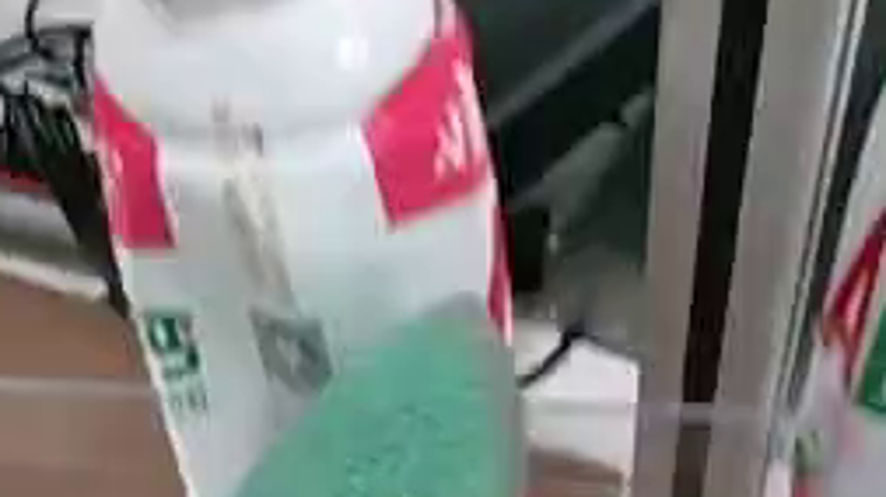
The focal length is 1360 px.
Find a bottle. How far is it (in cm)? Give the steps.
Pixel: (288, 138)
Opposite edges: (93, 113), (468, 42)
Apparent size = √((468 − 93)² + (113 − 42)²) = 382 px
Physical size ≈ 5.0 cm
Depth = focal length × physical size / apparent size = 1360 × 5.0 / 382 = 17.8 cm
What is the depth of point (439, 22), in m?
0.173
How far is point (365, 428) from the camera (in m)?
0.154
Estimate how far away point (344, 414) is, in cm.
15.5
